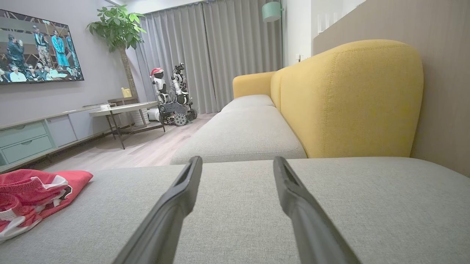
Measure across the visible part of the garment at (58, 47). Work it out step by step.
True span ≈ 37.0 cm
Opposite edges: (56, 36), (63, 65)
Span in pixels = sqrt((63 - 56)^2 + (65 - 36)^2) = 30 px
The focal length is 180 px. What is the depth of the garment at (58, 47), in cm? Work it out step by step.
Distance from the camera = focal length * true span / span in pixels = 180 * 37.0 / 30 = 222.0 cm
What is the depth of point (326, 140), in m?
0.603
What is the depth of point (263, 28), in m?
3.324
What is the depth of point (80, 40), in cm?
251.7
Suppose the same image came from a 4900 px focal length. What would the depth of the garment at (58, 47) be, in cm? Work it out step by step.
Distance from the camera = focal length * true span / span in pixels = 4900 * 37.0 / 30 = 6043.3 cm
